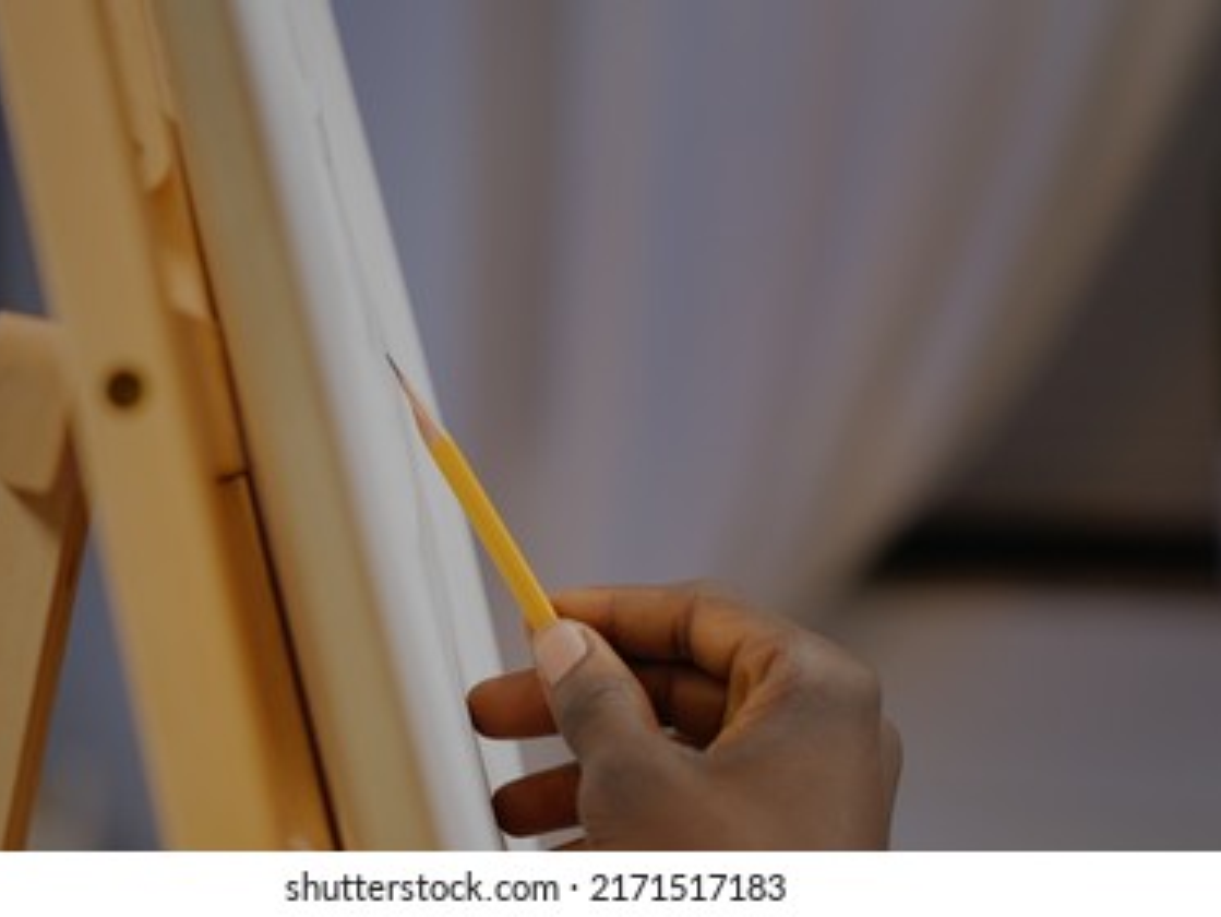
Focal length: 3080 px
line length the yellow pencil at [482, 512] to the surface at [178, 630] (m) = 0.227
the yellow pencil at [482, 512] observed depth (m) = 1.043
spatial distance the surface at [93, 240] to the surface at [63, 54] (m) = 0.050
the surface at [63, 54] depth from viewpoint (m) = 0.823
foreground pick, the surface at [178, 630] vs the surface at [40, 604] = surface at [178, 630]
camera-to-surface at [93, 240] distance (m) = 0.824
